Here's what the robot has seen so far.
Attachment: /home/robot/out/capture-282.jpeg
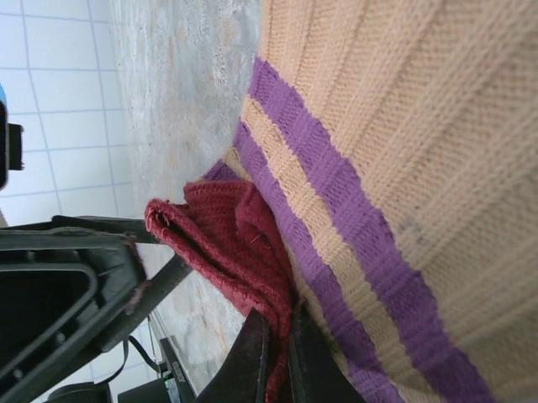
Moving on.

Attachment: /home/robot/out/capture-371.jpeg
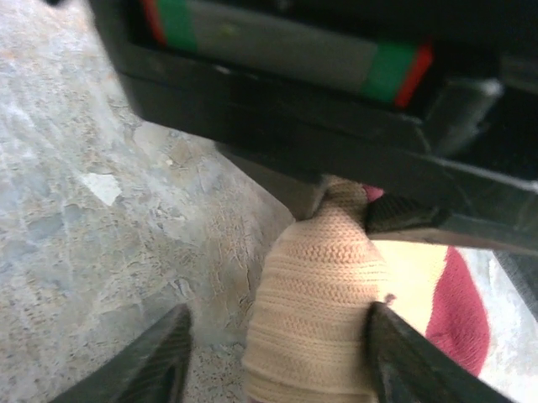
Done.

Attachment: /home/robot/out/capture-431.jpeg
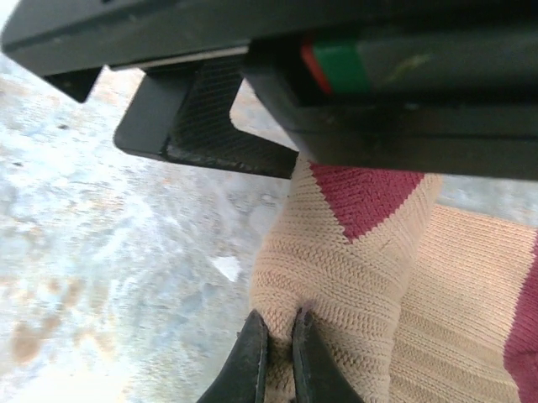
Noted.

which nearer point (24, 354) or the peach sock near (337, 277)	the peach sock near (337, 277)
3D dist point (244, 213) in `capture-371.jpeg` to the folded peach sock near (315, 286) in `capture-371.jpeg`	4.7 cm
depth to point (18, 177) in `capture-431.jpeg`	13.5 cm
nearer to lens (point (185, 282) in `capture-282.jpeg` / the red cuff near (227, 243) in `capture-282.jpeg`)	the red cuff near (227, 243) in `capture-282.jpeg`
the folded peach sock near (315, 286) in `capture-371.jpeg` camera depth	8.7 cm
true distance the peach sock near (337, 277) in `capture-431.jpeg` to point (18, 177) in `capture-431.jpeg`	13.5 cm
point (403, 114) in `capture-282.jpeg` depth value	6.1 cm
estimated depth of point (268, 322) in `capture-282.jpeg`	8.3 cm
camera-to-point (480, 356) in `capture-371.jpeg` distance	15.0 cm
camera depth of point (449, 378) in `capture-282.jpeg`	6.3 cm
